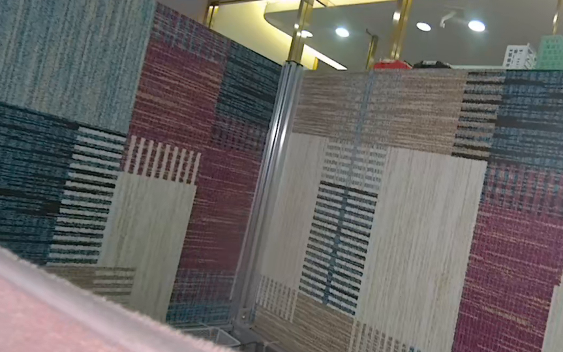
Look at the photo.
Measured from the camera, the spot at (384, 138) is 77.5 cm away.
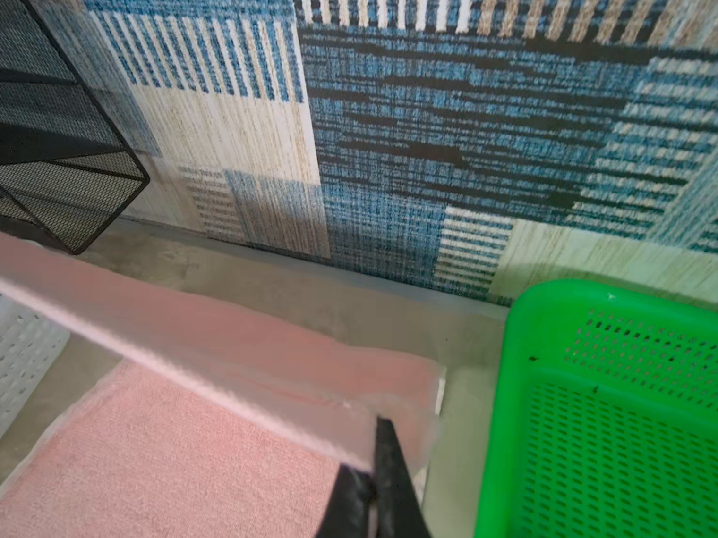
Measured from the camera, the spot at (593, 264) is 31.5 cm away.
